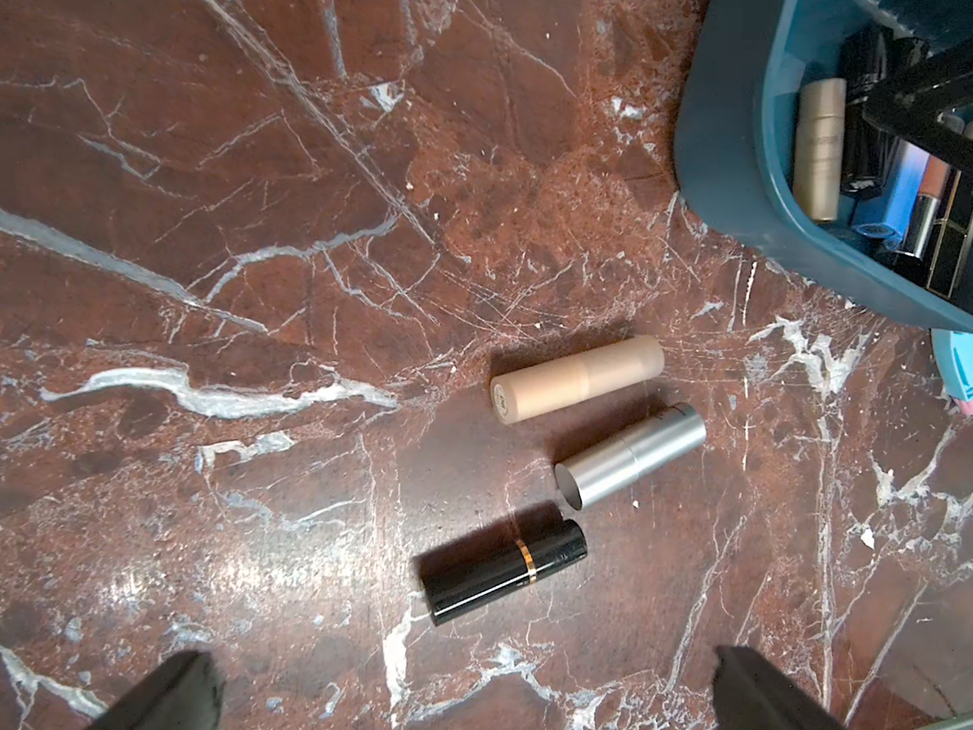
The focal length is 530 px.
If the jaws kept going straight ahead, would they pass within 4 cm of the black tube at x=525, y=561?
Answer: No.
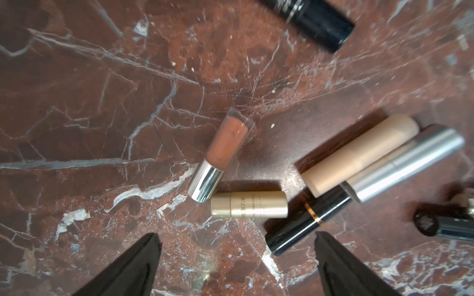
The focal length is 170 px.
If the jaws kept going straight ahead, would they pass within 5 cm of the beige tube at x=384, y=138?
Answer: No.
